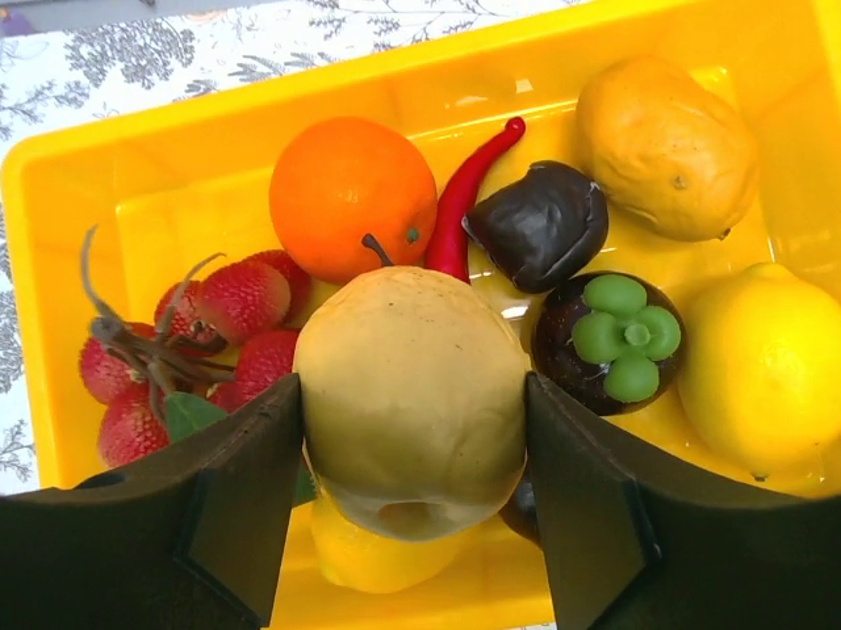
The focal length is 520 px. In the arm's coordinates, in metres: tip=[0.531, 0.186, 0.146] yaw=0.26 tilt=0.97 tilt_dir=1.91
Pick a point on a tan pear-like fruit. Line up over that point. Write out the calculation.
Tan pear-like fruit: at (410, 394)
Spot straight below the gripper: (416, 387)
Gap right in the picture: about 0.002 m
Gap up in the picture: about -0.001 m
Picture right, in the arm's axes = (cos(yaw), sin(yaw)) = (cos(0.26), sin(0.26)) = (0.966, 0.257)
Picture up, in the arm's axes = (-sin(yaw), cos(yaw)) = (-0.257, 0.966)
Move = gap right * picture right + gap up * picture up = 0.002 * (0.966, 0.257) + (-0.001) * (-0.257, 0.966) = (0.002, 0.000) m
Target = tip + move = (0.531, 0.186) + (0.002, 0.000) = (0.533, 0.186) m
Length of the move = sqrt(0.002^2 + 0.000^2) = 0.002 m
Lined up to begin with (within 0.02 m)? 0.002 < 0.02, so yes
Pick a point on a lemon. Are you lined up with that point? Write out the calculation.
Lemon: at (762, 361)
Spot straight below the gripper: (416, 387)
Gap right in the picture: about 0.128 m
Gap up in the picture: about 0.008 m
Picture right, in the arm's axes = (cos(yaw), sin(yaw)) = (cos(0.26), sin(0.26)) = (0.966, 0.257)
Picture up, in the arm's axes = (-sin(yaw), cos(yaw)) = (-0.257, 0.966)
Move = gap right * picture right + gap up * picture up = 0.128 * (0.966, 0.257) + 0.008 * (-0.257, 0.966) = (0.122, 0.041) m
Target = tip + move = (0.531, 0.186) + (0.122, 0.041) = (0.653, 0.227) m
Length of the move = sqrt(0.122^2 + 0.041^2) = 0.129 m
Lined up (within 0.02 m)? 0.129 >= 0.02, so no
